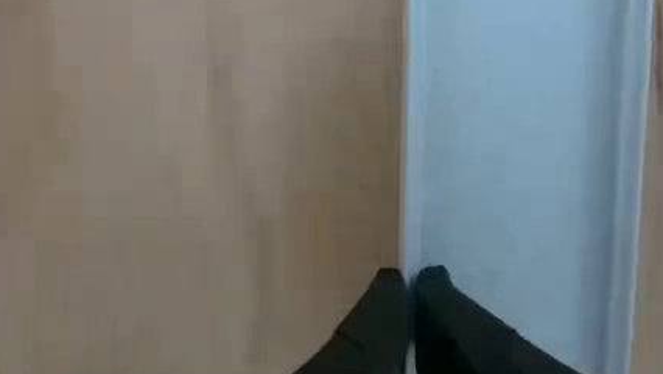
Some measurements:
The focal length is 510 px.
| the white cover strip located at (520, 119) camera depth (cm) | 12.1 |
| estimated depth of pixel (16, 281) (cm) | 12.5 |
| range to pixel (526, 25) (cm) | 11.9 |
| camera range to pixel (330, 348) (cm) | 6.9 |
